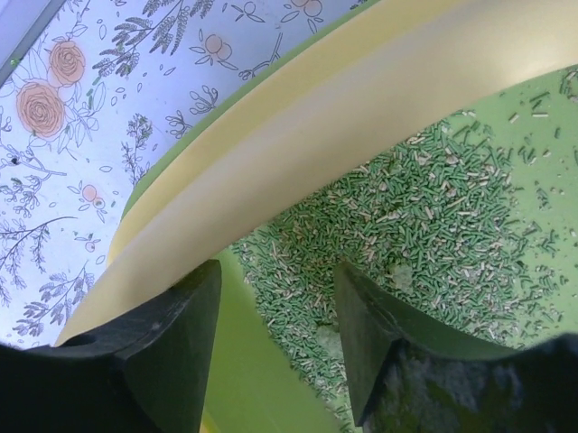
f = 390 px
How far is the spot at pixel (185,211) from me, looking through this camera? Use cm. 9.4 cm.
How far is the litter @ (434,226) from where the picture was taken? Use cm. 22.5 cm.
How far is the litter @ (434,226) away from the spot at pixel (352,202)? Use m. 0.048 m.
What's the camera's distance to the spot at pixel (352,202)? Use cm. 23.3 cm.
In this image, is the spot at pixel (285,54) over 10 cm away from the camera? Yes.
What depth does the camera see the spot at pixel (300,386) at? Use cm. 27.2 cm.
